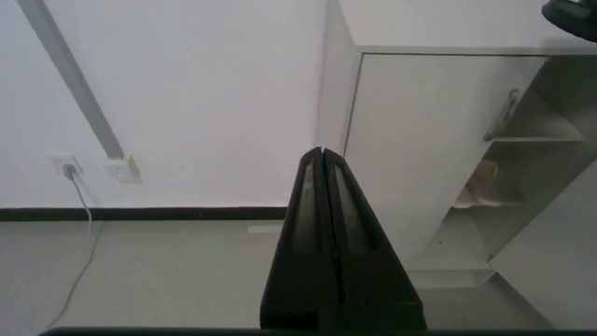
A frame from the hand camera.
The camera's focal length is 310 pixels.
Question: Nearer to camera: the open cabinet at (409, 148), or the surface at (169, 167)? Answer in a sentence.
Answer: Out of the open cabinet at (409, 148) and the surface at (169, 167), closest to the camera is the open cabinet at (409, 148).

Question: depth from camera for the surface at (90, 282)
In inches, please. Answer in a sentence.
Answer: The estimated depth of the surface at (90, 282) from the camera is 34.8 inches.

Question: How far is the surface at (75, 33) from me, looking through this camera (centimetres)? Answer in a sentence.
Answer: The surface at (75, 33) lies at roughly 59.2 centimetres from the camera.

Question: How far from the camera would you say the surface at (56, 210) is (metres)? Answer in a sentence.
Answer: The surface at (56, 210) appears at a camera distance of 0.977 metres.

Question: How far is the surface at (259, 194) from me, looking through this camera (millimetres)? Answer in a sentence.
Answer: The z-distance from the camera to the surface at (259, 194) is 939 millimetres.

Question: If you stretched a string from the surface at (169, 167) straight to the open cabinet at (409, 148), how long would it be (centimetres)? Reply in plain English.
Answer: Straight-line distance, the surface at (169, 167) to the open cabinet at (409, 148): 65.0 centimetres.

